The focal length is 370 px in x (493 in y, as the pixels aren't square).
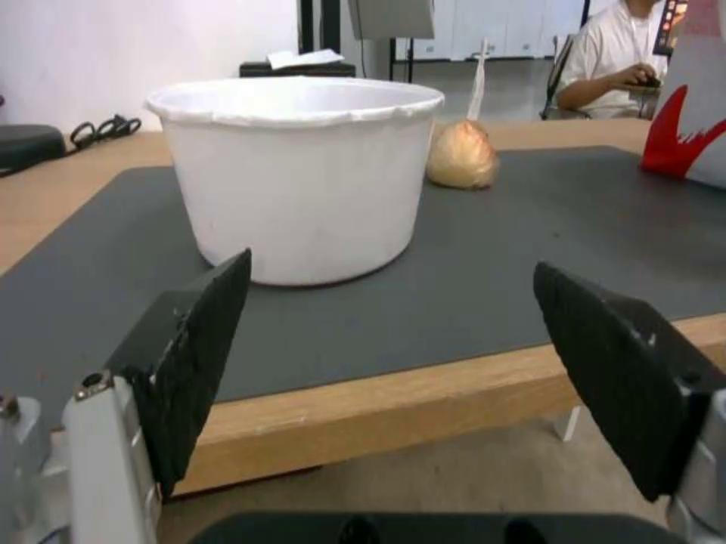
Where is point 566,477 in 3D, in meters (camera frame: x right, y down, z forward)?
(0.610, 0.464, 1.097)

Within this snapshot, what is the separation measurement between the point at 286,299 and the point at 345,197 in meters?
0.070

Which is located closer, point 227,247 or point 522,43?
point 227,247

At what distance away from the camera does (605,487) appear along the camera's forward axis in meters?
1.081

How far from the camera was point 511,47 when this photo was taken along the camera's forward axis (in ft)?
9.479

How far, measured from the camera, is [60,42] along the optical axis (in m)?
0.640

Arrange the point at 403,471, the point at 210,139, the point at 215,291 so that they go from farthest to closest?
the point at 403,471 → the point at 210,139 → the point at 215,291

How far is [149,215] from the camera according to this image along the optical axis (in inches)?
14.46

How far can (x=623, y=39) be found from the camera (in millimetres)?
1793

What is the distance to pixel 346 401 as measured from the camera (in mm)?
196

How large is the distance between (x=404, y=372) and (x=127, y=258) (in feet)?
0.788

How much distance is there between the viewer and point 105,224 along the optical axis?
348 mm

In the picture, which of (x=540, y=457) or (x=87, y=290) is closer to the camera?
(x=87, y=290)

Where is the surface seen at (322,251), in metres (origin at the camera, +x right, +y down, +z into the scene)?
(-0.030, -0.012, 0.264)

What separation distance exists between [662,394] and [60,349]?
0.916 feet

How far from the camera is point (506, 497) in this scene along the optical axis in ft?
3.427

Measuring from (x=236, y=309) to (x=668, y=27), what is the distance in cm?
177.1

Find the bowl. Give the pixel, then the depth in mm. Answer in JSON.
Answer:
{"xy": [299, 171], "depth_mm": 228}
